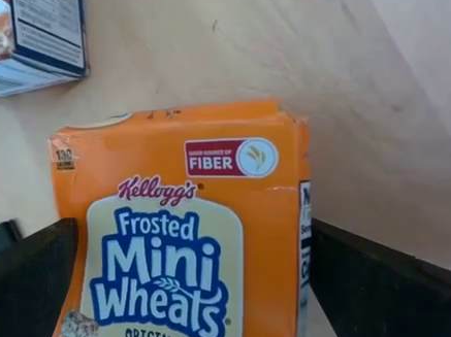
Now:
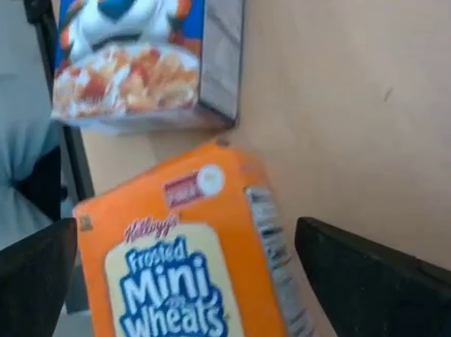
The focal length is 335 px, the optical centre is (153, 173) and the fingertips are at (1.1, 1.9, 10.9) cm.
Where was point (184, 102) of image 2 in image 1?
[1, 51]
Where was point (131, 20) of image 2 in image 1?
out of view
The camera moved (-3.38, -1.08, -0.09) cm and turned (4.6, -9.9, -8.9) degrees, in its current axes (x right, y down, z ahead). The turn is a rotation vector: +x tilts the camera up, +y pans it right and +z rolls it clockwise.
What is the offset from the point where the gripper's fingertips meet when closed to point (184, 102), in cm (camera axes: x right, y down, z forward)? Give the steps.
Match in image 1: (1, 51)
Lens distortion: small
With the camera's turn undone = (1, 51) rotated by (-4.6, 9.9, 8.9) degrees = (86, 70)
Disparity in x = 86 - 184 = -98 px
Pixels from centre = 86 - 153 = -67 px
Depth = (focal length · move right - pixels from centre · move ahead) / disparity = (335 · (-3.38) - (-67) · (-0.09)) / (-98) = (-1132.3 - 6.03) / (-98) = -1138.33 / (-98) = 11.6 cm
Right of the camera = (x - centre x) · depth / focal length = (184 - 153) · 11.6 / 335 = 1.1 cm
Down from the camera = (y - centre y) · depth / focal length = (102 - 173) · 11.6 / 335 = -2.5 cm
From the fingertips = (right, down, depth) - fingertips = (1.1, -2.5, 11.6) - (1.1, 1.9, 10.9) = (0.0, -4.4, 0.7) cm
Is that point where the fingertips would close? no
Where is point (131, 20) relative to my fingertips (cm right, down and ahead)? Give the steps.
Match in image 1: out of view, so can't triangulate
Depth by eye ≈ 12.9 cm
Right of the camera = (x - centre x) · depth / focal length = (131 - 153) · 12.9 / 335 = -0.8 cm
Down from the camera = (y - centre y) · depth / focal length = (20 - 173) · 12.9 / 335 = -5.9 cm
From the fingertips = (right, down, depth) - fingertips = (-0.8, -5.9, 12.9) - (1.1, 1.9, 10.9) = (-1.9, -7.8, 2.0) cm
Is that point where the fingertips would close? no
